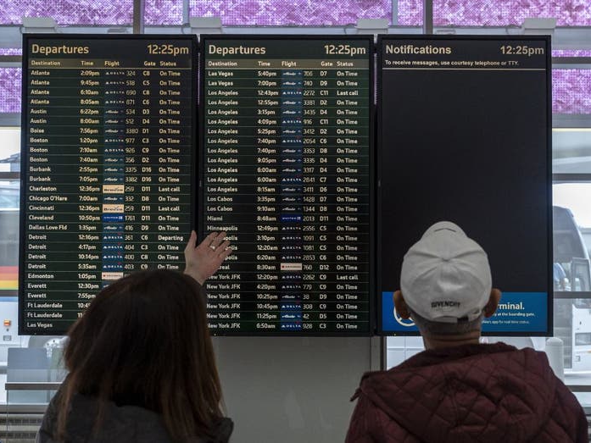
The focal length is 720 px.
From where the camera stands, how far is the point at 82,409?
161 cm

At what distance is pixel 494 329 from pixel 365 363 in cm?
63

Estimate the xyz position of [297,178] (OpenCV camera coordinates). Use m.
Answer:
(0.01, -0.20, 3.25)

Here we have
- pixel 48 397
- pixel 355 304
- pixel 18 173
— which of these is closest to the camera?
pixel 355 304

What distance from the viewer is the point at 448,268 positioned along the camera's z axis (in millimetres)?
1505

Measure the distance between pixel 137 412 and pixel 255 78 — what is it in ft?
6.60

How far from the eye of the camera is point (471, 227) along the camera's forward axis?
324 centimetres

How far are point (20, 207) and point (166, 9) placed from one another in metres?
1.54

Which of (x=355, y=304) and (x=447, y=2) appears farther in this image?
(x=447, y=2)

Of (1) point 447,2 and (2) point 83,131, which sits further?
(1) point 447,2

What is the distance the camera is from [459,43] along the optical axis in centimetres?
332

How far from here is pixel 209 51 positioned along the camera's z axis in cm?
329

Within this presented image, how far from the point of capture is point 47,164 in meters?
3.25

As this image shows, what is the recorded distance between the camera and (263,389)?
11.3ft

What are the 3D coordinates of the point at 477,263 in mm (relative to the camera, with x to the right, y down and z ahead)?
(386, 90, 1532)

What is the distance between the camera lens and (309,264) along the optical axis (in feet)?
10.6

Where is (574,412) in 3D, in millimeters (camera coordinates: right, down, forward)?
(615, 420, 1596)

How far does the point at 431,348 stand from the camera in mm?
1611

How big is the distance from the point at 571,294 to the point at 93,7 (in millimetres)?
3312

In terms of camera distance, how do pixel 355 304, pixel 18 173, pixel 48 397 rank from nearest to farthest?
pixel 355 304 < pixel 48 397 < pixel 18 173

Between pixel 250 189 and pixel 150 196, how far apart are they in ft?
1.49

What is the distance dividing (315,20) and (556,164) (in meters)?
2.40
